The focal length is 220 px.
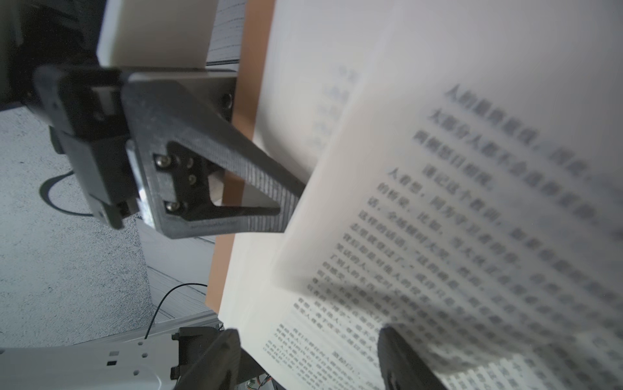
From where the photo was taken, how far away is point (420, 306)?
0.273 feet

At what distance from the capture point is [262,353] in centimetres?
13.8

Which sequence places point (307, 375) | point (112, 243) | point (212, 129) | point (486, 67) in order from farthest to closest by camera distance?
point (112, 243)
point (307, 375)
point (212, 129)
point (486, 67)

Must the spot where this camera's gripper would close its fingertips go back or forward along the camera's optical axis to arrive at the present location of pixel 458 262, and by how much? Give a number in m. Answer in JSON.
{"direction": "back", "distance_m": 0.023}

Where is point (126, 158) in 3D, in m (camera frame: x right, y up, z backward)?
(-0.078, 0.017, -0.093)

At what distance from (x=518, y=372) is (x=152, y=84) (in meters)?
0.16

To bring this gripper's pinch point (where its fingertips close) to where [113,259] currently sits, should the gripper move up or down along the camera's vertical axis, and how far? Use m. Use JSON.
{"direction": "down", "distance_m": 0.066}

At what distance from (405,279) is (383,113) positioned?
5.7 centimetres

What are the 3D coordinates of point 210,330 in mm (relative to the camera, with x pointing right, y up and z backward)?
(-141, -171, -314)

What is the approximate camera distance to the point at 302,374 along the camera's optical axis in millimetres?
127

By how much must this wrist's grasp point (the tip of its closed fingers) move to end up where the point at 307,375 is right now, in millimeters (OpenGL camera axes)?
(-1, -43, -30)

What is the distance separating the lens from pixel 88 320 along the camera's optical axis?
49.0 cm

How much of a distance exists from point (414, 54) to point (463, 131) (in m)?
0.02

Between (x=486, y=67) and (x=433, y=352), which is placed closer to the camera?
(x=486, y=67)

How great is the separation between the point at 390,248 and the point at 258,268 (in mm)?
72

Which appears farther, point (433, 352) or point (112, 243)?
point (112, 243)

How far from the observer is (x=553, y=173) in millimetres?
54

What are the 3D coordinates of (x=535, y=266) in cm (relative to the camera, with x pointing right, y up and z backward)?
(6.6, -1.7, -6.4)

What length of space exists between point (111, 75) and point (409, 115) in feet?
0.35

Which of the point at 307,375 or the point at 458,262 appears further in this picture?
the point at 307,375

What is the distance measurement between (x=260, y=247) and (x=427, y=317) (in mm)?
79

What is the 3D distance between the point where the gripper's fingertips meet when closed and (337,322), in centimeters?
1.5

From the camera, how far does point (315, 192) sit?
0.08 m

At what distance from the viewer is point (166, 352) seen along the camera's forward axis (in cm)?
26.6

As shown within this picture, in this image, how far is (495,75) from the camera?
5.2 cm

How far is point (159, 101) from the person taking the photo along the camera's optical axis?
0.08m

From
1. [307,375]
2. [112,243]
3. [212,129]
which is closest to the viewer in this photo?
[212,129]
